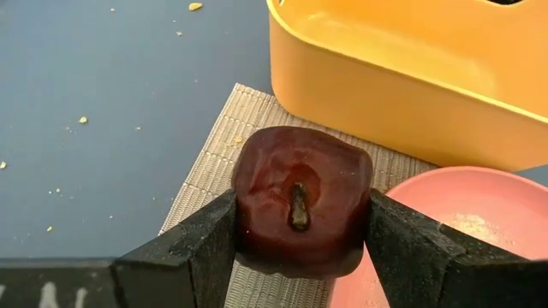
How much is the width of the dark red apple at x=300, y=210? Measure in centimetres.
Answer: I'd say 4.6 cm.
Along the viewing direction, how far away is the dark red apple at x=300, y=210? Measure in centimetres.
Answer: That's 9.4 cm.
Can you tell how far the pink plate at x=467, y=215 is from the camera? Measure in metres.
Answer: I'd say 0.172 m.
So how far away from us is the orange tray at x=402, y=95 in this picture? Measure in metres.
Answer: It's about 0.137 m away.
